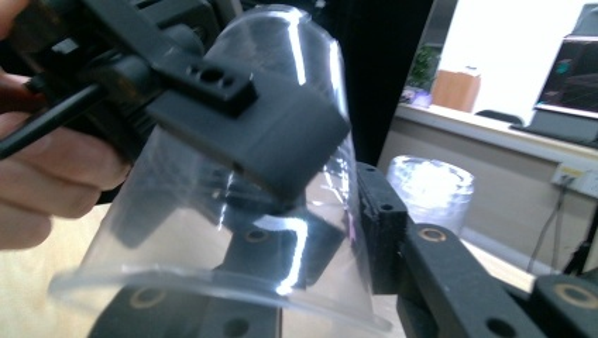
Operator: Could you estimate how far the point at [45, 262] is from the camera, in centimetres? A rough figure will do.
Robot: I'd say 31 centimetres.
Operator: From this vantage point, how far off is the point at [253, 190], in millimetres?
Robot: It's about 76 millimetres away.
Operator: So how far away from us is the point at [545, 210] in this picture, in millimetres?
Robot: It's 1216 millimetres away.
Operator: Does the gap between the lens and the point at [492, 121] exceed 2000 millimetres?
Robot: no
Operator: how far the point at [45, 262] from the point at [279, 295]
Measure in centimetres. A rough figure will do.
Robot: I get 37 centimetres.
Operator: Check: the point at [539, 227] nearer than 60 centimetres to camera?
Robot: no
